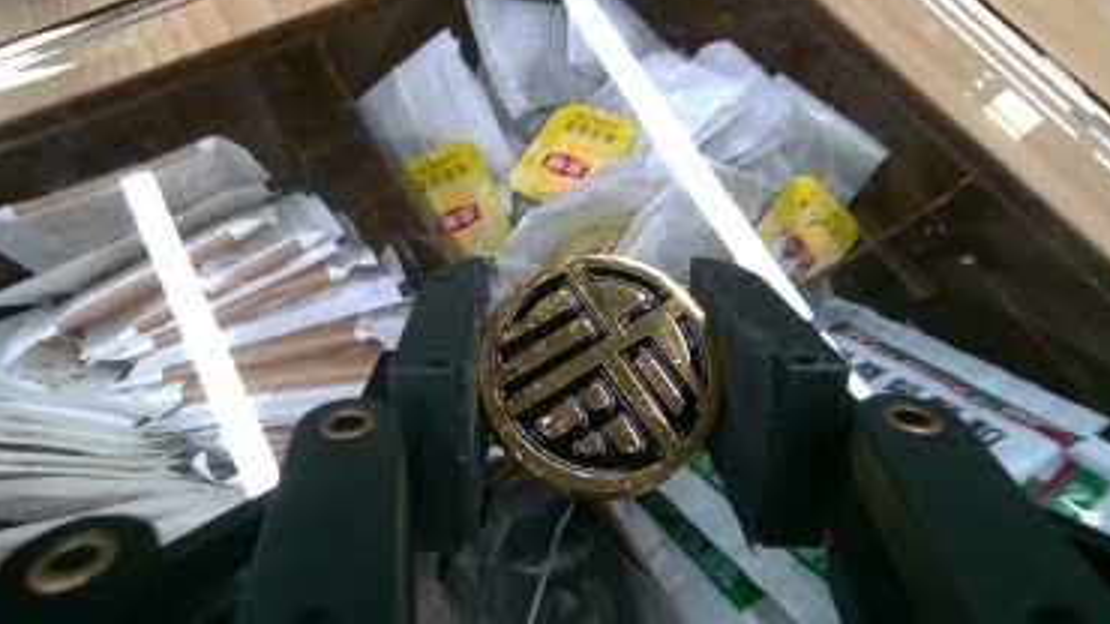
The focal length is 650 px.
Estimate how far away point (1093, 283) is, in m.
0.150
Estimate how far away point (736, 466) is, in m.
0.082
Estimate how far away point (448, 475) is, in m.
0.073
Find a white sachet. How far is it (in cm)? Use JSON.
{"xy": [46, 229], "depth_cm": 15.8}
